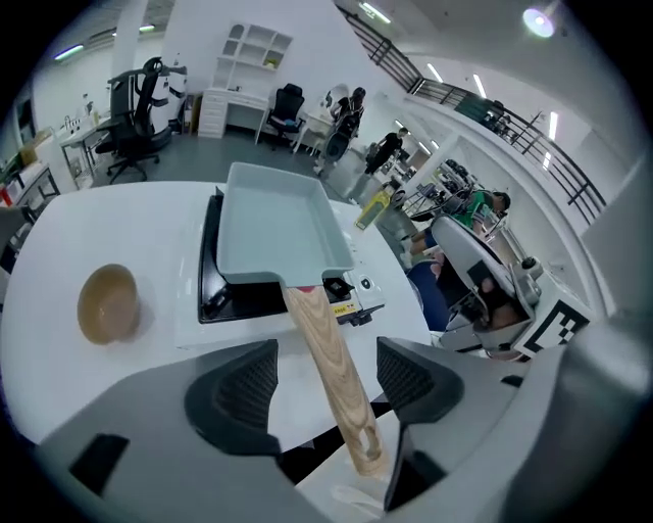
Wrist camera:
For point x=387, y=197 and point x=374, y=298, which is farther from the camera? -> Point x=387, y=197
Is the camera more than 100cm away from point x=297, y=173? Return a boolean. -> True
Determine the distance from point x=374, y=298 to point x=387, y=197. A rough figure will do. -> 33cm
